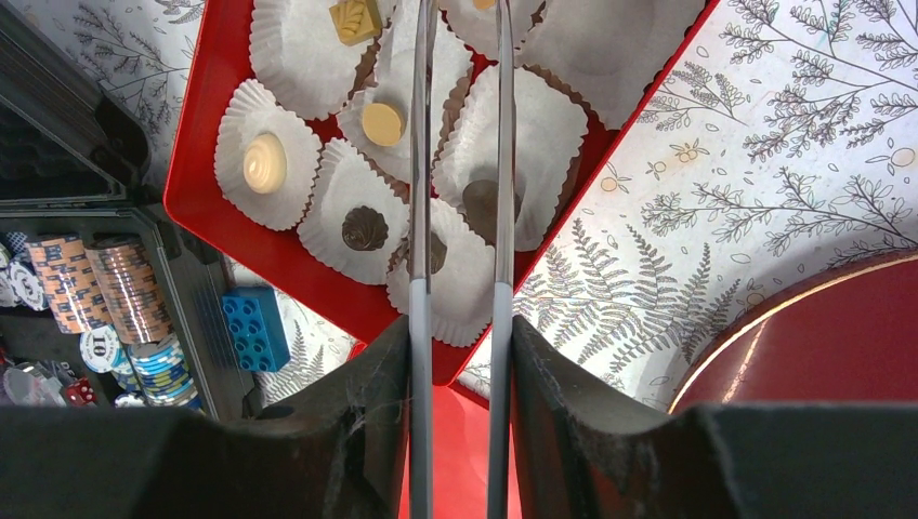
fingertips to the red tray located at 352,303 along approach axis (cm)	8
the red tray located at 352,303 lateral position vs fingertips (cm; use signs: + is left)	7
